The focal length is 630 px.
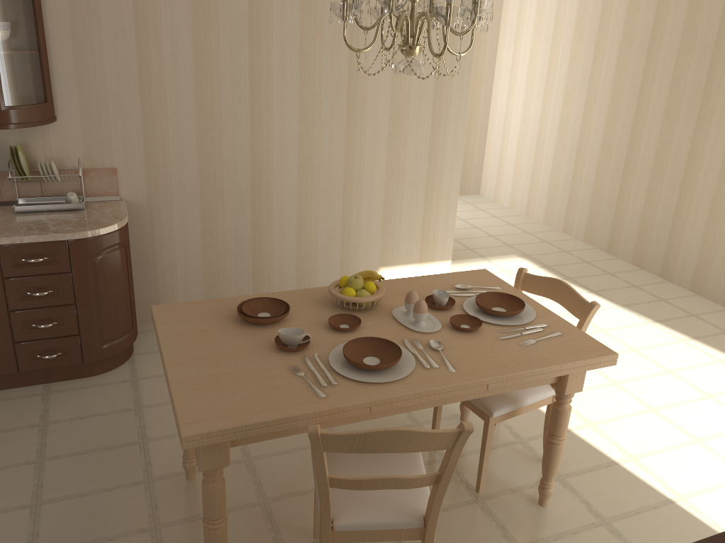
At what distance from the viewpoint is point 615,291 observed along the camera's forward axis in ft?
16.3

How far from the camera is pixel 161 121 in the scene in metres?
3.62

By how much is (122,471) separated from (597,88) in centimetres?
509

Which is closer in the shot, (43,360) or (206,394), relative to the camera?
(206,394)

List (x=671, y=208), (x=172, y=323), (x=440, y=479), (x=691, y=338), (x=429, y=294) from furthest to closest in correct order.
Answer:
(x=671, y=208) > (x=691, y=338) > (x=429, y=294) > (x=172, y=323) > (x=440, y=479)

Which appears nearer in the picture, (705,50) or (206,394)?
(206,394)

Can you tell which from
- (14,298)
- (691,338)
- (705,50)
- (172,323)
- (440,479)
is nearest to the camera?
(440,479)

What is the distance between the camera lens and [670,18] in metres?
4.97

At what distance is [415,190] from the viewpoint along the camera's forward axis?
4435 mm

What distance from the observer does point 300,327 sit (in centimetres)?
239

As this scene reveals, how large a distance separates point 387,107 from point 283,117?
71cm

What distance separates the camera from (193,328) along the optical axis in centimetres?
233

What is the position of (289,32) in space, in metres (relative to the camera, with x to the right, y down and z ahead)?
(-0.43, -1.42, 3.72)

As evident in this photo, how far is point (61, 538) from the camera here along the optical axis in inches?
93.0

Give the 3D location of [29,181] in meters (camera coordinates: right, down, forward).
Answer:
(-1.79, -0.49, 3.38)

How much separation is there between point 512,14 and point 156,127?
4.65 meters

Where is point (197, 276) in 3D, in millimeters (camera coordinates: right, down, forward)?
(-1060, 30, 4043)

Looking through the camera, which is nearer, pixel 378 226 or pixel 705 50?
pixel 378 226

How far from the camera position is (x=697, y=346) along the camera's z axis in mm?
4127

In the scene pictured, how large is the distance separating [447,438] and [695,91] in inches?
168

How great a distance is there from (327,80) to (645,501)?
2.88 m

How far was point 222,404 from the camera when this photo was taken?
188cm

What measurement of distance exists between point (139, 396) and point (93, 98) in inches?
64.8
